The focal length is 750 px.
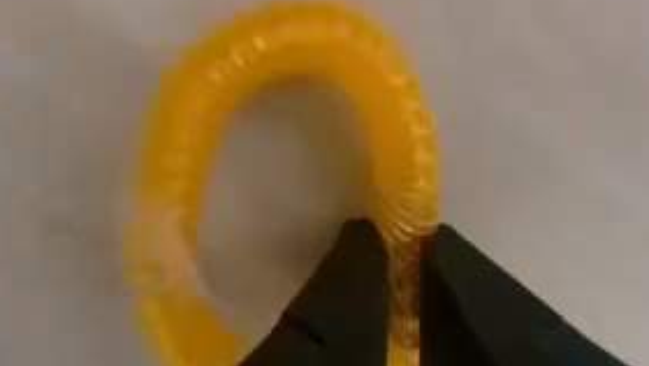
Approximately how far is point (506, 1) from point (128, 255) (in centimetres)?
7.5

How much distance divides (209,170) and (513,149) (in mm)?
52

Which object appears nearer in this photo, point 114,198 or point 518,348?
point 518,348

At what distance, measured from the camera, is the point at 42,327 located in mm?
118

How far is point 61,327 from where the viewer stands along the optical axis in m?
0.118

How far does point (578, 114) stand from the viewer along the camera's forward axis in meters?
0.131

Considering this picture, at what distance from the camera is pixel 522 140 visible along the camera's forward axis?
0.425 feet

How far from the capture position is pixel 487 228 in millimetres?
130

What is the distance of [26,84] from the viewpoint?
0.373 ft

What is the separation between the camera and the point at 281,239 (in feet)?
0.412

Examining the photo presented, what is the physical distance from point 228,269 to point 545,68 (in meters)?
0.064

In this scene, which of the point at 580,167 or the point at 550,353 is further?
the point at 580,167

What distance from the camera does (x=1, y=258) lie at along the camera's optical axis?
0.116m

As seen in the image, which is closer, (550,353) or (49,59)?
(550,353)

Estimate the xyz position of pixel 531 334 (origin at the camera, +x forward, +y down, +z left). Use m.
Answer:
(0.073, 0.014, -0.020)

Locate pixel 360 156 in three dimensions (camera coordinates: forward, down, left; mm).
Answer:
(125, -5, -6)

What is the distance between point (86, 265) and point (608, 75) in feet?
0.308

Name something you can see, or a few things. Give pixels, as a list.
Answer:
- orange ring (272, 177)
